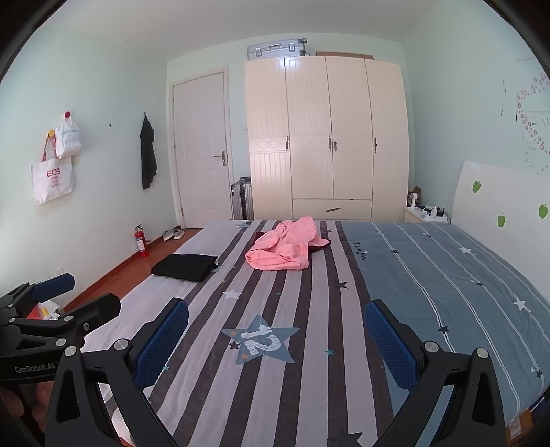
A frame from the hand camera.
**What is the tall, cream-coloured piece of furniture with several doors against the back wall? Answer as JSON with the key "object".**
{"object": "wardrobe"}

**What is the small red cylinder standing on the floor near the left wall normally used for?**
Putting out fires

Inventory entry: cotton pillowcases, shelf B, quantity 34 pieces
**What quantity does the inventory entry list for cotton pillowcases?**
34 pieces

**Straight-line distance, the cream four-door wooden wardrobe at (x=326, y=137) to the flat folded black garment at (x=185, y=266)? Reply in plain English.**
Estimated: 1618 mm.

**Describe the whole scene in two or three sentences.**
This is a bedroom with pale walls, seen over a large bed with striped and star-patterned bedding. A crumpled pink cloth and a folded black item lie on the bed, and a tall cream wardrobe stands beside a closed white door. Bags and a dark item hang on the left wall, and black and blue gripper parts show at the bottom edges.

**From the camera, how far is the flat folded black garment at (x=185, y=266)? Reply in plain English.**
The depth is 882 mm.

**What's the range from the camera to the spot at (x=348, y=272)? Reply in plain English.**
Approximately 828 mm.

